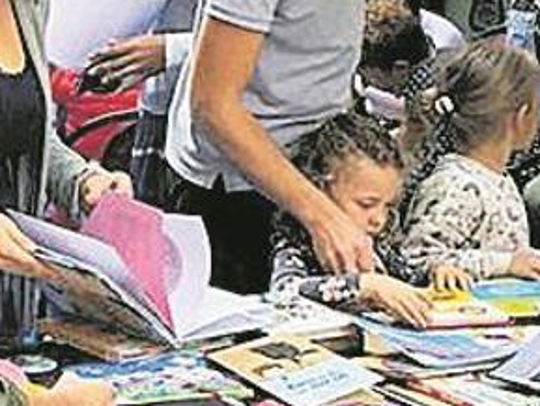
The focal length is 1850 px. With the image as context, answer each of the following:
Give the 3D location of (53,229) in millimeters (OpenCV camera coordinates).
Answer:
(-247, 30, 2106)

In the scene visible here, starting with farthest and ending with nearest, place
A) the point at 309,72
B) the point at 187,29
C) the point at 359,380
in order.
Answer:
the point at 187,29 > the point at 309,72 > the point at 359,380

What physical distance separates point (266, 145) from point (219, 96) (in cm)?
9

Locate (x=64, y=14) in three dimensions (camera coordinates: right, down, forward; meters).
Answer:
(-0.36, -0.33, 3.25)

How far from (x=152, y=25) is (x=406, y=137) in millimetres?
681

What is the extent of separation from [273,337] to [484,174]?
675 mm

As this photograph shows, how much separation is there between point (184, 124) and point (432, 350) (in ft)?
2.02

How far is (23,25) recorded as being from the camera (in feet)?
7.70

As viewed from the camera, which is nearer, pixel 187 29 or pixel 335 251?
pixel 335 251

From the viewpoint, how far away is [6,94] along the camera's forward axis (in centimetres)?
229

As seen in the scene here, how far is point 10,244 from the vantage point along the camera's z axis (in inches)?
80.8

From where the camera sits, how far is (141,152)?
2.92 meters

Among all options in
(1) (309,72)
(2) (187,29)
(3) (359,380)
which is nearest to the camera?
(3) (359,380)

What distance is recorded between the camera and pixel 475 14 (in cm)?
594

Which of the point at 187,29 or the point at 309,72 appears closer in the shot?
the point at 309,72

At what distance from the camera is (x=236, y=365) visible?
211cm

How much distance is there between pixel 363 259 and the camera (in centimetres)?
244

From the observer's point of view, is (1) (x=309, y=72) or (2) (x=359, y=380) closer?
(2) (x=359, y=380)

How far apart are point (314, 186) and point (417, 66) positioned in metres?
1.01

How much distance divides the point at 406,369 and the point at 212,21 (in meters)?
0.57

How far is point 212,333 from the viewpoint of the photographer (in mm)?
2207

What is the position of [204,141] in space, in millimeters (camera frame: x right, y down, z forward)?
(-90, -85, 2562)

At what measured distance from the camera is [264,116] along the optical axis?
2.57 meters
